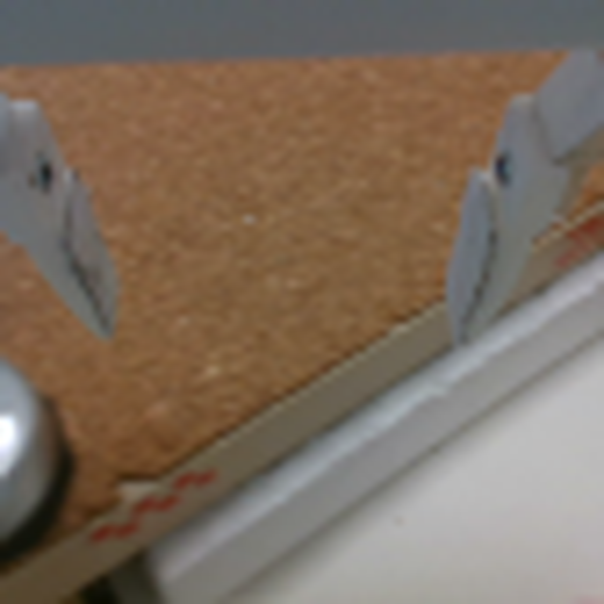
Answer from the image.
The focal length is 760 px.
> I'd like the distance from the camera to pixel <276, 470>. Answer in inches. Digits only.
11.8
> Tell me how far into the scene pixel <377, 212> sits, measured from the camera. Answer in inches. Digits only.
12.7
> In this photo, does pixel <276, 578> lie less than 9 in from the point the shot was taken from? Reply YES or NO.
NO
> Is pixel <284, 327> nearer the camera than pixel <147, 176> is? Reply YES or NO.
YES
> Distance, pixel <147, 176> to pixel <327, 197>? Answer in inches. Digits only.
3.2
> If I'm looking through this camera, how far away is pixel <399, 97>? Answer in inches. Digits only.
14.6
